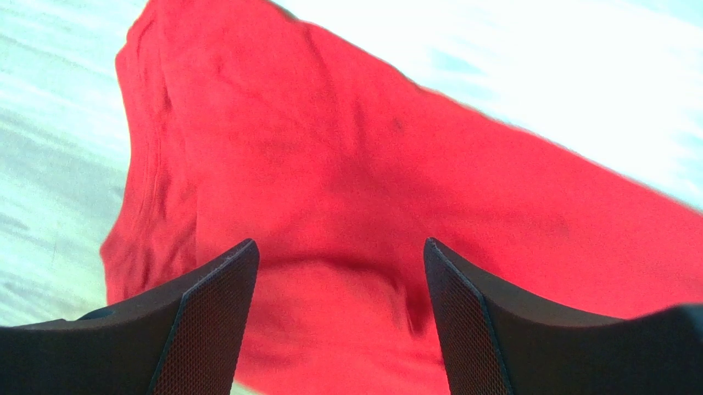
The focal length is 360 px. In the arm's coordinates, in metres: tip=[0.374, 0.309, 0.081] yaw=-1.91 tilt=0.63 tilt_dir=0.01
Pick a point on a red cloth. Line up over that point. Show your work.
Red cloth: at (301, 154)
Where the gripper would land: (372, 205)
Error right in the picture ≈ -0.043 m
Error up in the picture ≈ 0.028 m
Picture right, in the arm's axes = (cos(yaw), sin(yaw)) = (cos(-1.91), sin(-1.91)) = (-0.333, -0.943)
Picture up, in the arm's axes = (-sin(yaw), cos(yaw)) = (0.943, -0.333)
Move = error right × picture right + error up × picture up = -0.043 × (-0.333, -0.943) + 0.028 × (0.943, -0.333) = (0.041, 0.031) m
New position = tip + move = (0.374, 0.309) + (0.041, 0.031) = (0.415, 0.340) m
Distance to move = √(0.041² + 0.031²) = 0.051 m
Lined up before moving (within 0.02 m)? 0.051 ≥ 0.02, so no
